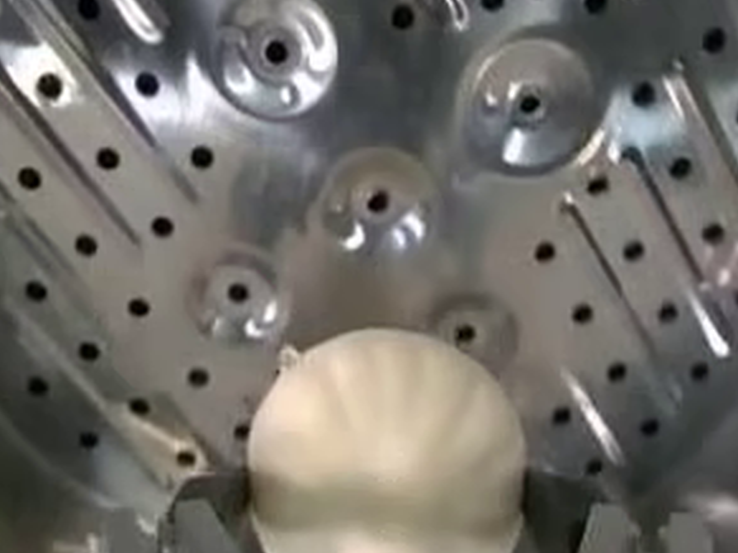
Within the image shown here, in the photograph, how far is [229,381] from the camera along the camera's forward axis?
0.867 ft

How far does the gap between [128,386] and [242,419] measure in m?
0.038

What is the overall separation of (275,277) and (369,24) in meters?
0.078

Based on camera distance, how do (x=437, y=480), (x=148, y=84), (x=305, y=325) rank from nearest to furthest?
(x=437, y=480) < (x=148, y=84) < (x=305, y=325)

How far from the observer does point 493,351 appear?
0.865ft

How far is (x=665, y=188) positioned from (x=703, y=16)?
4.9cm

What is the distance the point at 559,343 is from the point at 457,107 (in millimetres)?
82

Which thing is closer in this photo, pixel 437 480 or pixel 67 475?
pixel 437 480

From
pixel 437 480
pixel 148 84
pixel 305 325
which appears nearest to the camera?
pixel 437 480

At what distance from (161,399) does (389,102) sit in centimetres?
11.9

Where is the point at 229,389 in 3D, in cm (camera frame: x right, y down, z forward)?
(-4.5, 3.6, 26.5)

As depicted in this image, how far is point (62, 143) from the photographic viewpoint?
23.4 centimetres

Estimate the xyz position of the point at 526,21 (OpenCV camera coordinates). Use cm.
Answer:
(4.2, -6.8, 22.6)

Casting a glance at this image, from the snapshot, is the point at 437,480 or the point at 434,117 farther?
the point at 434,117

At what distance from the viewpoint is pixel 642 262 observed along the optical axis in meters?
0.254

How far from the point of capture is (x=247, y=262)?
24.9cm

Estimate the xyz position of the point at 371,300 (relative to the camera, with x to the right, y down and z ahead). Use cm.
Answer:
(0.1, 0.7, 25.5)

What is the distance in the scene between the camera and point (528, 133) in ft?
0.779

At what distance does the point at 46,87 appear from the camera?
0.755 ft

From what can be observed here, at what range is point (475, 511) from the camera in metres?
0.210

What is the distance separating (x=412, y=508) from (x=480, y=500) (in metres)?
0.018

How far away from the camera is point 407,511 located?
207mm

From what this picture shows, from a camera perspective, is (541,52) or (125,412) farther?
(125,412)
